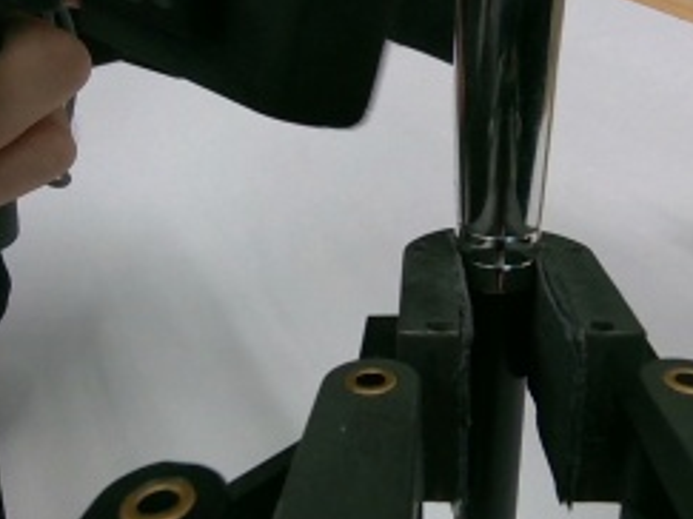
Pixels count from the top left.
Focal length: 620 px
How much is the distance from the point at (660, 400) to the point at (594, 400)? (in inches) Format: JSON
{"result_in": 0.4}
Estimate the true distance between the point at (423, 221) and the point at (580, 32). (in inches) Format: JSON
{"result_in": 9.9}
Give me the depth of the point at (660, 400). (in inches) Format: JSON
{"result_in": 2.5}
